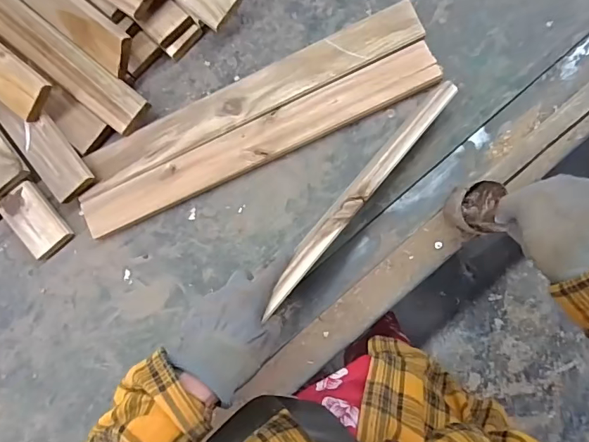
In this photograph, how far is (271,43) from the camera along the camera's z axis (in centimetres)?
54.6

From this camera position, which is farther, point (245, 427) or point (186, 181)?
point (186, 181)

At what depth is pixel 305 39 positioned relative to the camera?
541 mm

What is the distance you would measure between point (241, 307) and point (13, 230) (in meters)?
0.35

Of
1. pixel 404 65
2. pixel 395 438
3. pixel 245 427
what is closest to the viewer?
pixel 395 438

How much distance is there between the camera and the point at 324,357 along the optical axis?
1.654 ft

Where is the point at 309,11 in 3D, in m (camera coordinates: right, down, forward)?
(0.019, -0.261, 0.544)

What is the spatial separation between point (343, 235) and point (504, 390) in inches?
38.69

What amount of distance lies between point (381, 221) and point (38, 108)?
41.8cm

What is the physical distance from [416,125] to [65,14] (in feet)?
1.39

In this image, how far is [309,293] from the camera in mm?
506

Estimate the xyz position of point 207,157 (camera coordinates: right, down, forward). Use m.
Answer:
(-0.103, -0.076, 0.519)

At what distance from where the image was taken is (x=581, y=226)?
0.32m

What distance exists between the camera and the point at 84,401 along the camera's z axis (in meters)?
0.52

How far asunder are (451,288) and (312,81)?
0.90 meters

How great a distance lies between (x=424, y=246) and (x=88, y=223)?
40.0cm

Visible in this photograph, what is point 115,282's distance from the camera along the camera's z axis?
1.735ft

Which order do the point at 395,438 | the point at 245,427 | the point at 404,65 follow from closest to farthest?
1. the point at 395,438
2. the point at 245,427
3. the point at 404,65

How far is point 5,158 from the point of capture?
52.3cm

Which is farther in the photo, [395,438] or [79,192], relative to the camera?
[79,192]

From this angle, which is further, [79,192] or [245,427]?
[79,192]

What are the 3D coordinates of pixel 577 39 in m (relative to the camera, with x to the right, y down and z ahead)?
(0.331, -0.213, 0.508)

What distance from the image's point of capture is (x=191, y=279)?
0.52 metres
